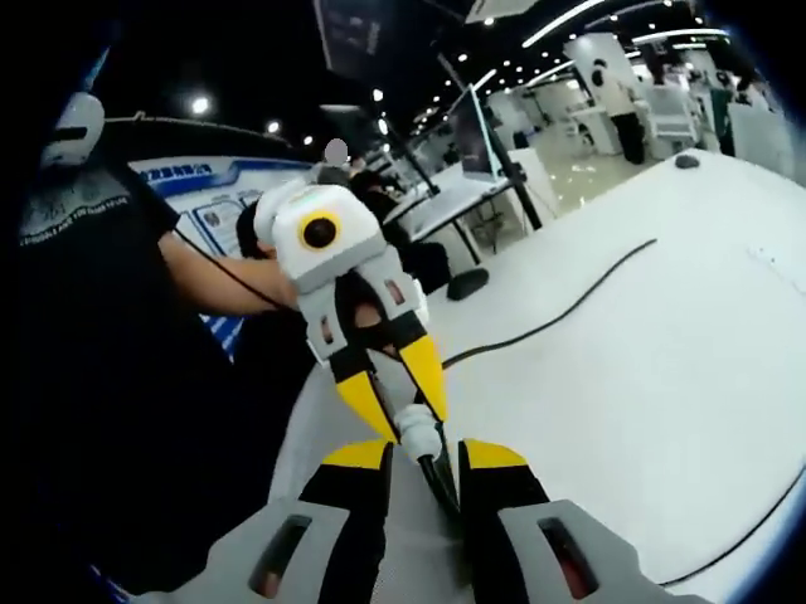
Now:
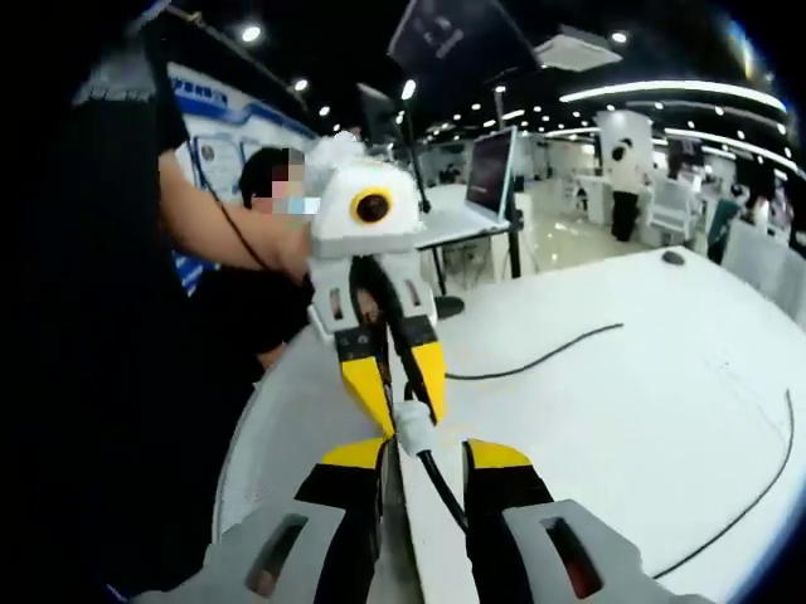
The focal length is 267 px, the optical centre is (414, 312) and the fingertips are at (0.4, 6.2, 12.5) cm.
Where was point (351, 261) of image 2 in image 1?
[335, 283]
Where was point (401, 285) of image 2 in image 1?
[382, 288]
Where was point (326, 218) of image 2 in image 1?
[286, 259]
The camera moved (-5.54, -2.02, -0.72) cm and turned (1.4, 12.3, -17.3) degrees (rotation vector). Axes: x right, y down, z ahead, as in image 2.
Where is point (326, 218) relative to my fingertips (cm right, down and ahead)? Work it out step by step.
Match in image 1: (286, 259)
Lens distortion: too large to triangulate
Estimated depth ≈ 15.6 cm
Right of the camera ≈ -5.6 cm
Down from the camera ≈ -6.0 cm
From the fingertips = (right, down, depth) - fingertips = (-5.6, -6.0, 15.6) - (0.4, 6.2, 12.5) = (-6.0, -12.2, 3.1) cm
Between the fingers? no
